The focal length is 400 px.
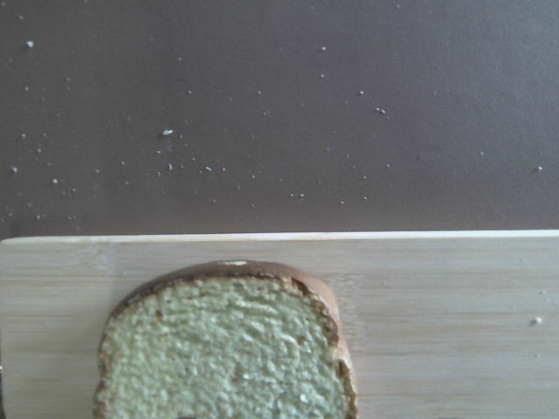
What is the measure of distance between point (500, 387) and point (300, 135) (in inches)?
6.01

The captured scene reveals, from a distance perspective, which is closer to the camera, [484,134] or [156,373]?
[156,373]

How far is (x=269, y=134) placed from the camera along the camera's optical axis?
200 mm

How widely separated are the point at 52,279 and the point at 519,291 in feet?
0.713

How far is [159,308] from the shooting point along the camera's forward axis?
0.170m

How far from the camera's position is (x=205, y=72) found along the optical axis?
19.9 cm

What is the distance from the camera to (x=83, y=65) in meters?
0.200

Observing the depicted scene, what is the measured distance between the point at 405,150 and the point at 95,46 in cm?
16.1

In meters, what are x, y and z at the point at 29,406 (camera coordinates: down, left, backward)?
(0.096, 0.121, -0.193)

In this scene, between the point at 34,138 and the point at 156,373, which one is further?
the point at 34,138

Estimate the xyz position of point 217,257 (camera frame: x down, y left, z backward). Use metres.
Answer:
(0.023, 0.029, -0.189)

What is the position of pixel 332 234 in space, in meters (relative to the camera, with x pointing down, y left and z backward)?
(0.012, -0.024, -0.191)

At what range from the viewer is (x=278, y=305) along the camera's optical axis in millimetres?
168

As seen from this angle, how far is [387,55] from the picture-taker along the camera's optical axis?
196 mm

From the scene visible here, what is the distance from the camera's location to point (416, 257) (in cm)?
18.6

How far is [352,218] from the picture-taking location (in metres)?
0.201

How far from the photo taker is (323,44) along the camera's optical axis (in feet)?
0.644

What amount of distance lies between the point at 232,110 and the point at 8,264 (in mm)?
129

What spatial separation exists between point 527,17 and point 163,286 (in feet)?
0.689

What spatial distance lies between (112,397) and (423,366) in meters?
0.139
